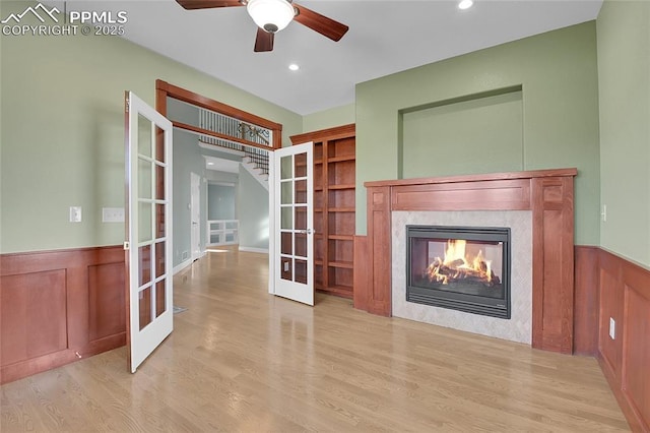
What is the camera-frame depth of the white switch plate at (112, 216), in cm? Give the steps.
Opposite edges: (101, 215), (124, 215)
Real span parallel to the image plane ≈ 20.4 cm
Apparent span = 124 − 101 = 23 px
Focal length ≈ 290 px
Depth = focal length × real span ÷ apparent span = 290 × 20.4 ÷ 23 = 257.2 cm
